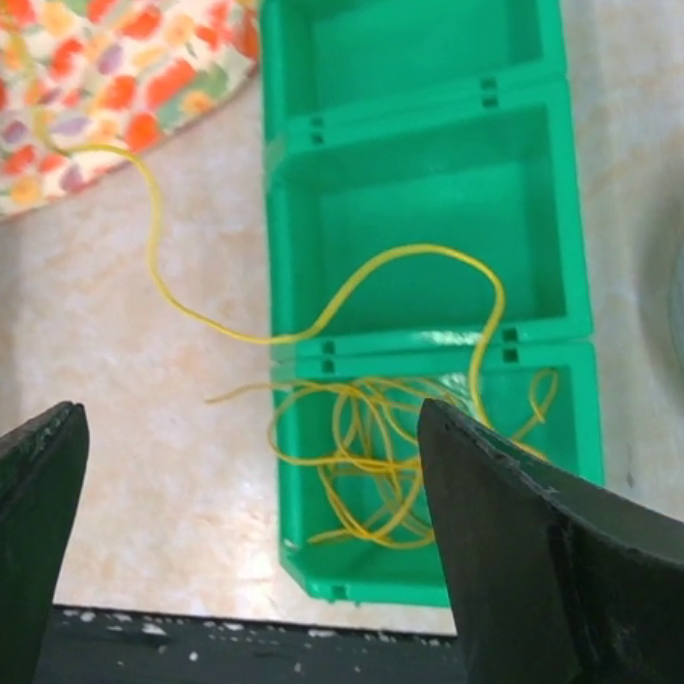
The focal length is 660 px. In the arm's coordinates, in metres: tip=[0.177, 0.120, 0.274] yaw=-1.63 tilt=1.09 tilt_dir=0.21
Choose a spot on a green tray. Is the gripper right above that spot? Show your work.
Green tray: at (356, 570)
Spot straight below the gripper: (467, 422)
Error right in the picture ≈ -0.049 m
Error up in the picture ≈ -0.076 m
Picture right, in the arm's axes = (cos(yaw), sin(yaw)) = (cos(-1.63), sin(-1.63)) = (-0.059, -0.998)
Picture up, in the arm's axes = (-sin(yaw), cos(yaw)) = (0.998, -0.059)
Move = error right × picture right + error up × picture up = -0.049 × (-0.059, -0.998) + (-0.076) × (0.998, -0.059) = (-0.073, 0.053) m
New position = tip + move = (0.177, 0.120) + (-0.073, 0.053) = (0.104, 0.173) m
Distance to move = √((-0.073)² + 0.053²) = 0.090 m
Lined up (within 0.02 m)? 0.090 ≥ 0.02, so no
